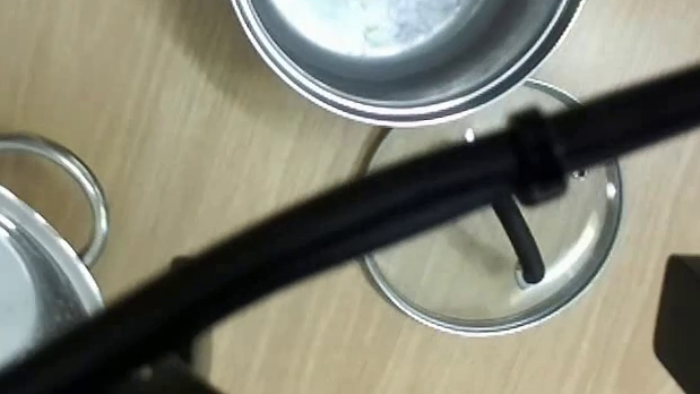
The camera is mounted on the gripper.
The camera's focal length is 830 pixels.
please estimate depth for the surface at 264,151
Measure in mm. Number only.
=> 498
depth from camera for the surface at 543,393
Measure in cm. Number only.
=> 58.0
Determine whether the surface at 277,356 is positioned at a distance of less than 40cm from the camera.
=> No.
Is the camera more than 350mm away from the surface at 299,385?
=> Yes.
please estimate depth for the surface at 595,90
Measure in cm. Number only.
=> 52.2
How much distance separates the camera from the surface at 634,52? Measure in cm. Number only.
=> 51.8
